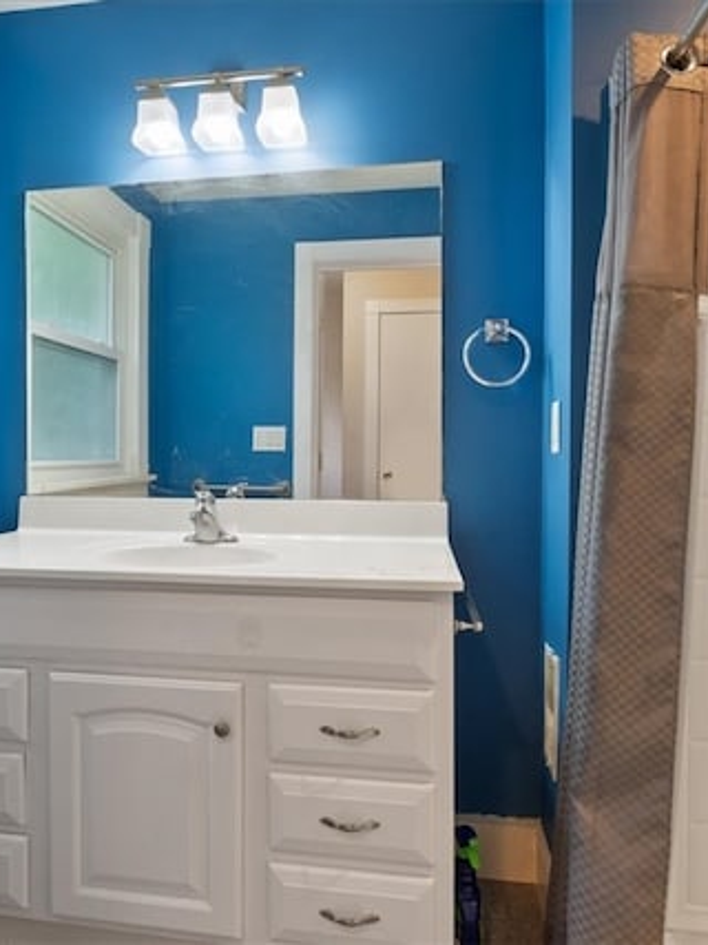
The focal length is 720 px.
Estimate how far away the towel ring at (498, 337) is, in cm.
176.9
